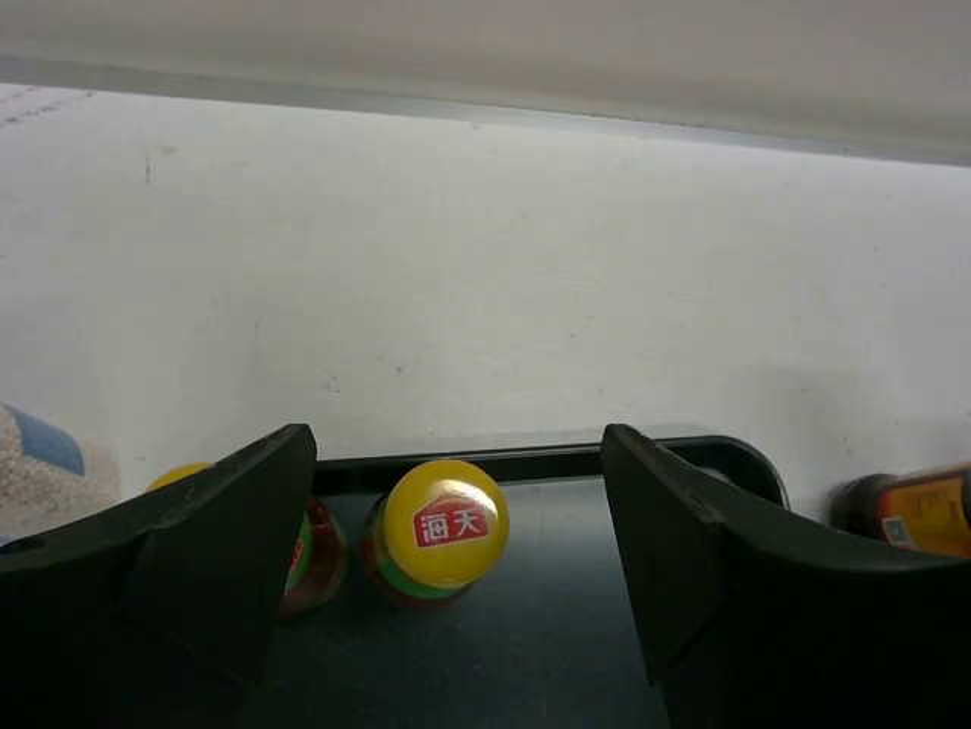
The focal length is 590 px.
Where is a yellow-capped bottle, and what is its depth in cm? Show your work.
Pixel: (436, 532)
Edge pixels: (391, 489), (480, 578)
Size in pixels = √((480 - 391)² + (578 - 489)²) = 126 px
True size ≈ 3.3 cm
Depth = focal length × true size / size in pixels = 590 × 3.3 / 126 = 15.5 cm
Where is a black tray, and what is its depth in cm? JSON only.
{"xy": [537, 649], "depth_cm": 32.3}
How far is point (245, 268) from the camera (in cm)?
37.5
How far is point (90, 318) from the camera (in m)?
0.351
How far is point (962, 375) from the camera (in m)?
0.423
